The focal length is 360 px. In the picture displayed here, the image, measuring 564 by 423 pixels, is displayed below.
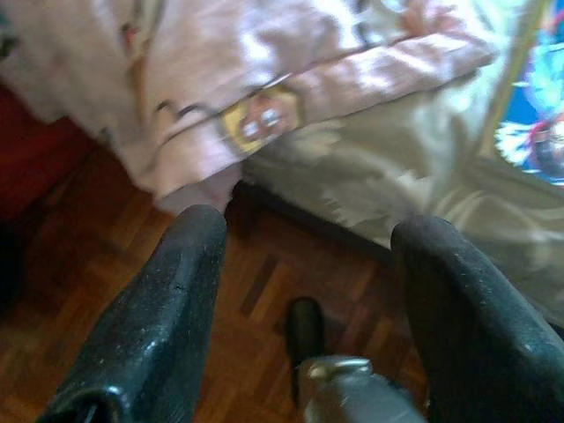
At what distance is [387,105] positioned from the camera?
0.312m

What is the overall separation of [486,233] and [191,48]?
30.5 cm

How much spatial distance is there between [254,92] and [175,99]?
0.199 feet

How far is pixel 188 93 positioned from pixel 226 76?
33 millimetres

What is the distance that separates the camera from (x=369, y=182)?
13.80 inches

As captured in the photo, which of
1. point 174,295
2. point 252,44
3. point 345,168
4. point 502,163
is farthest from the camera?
point 345,168

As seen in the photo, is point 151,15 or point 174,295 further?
point 151,15

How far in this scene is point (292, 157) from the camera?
0.365 meters

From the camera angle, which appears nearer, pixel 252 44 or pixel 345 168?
pixel 252 44

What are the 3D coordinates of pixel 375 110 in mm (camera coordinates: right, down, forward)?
(82, -88, 314)

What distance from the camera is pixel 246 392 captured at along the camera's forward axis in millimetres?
693

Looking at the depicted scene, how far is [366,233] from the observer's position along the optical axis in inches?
18.82

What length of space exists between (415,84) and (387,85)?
24 millimetres

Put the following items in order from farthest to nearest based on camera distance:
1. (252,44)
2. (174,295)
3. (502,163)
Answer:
1. (502,163)
2. (252,44)
3. (174,295)

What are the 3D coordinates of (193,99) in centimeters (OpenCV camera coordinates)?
(-6.7, -8.5, 27.3)

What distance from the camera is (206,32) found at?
0.856 feet

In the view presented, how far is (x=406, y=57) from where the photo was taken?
0.293m

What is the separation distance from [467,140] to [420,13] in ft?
0.369

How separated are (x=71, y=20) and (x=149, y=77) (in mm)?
106

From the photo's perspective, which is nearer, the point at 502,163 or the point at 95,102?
the point at 502,163

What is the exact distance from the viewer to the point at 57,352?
744mm

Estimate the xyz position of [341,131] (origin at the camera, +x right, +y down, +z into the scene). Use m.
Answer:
(0.054, -0.073, 0.327)

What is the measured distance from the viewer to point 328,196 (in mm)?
429
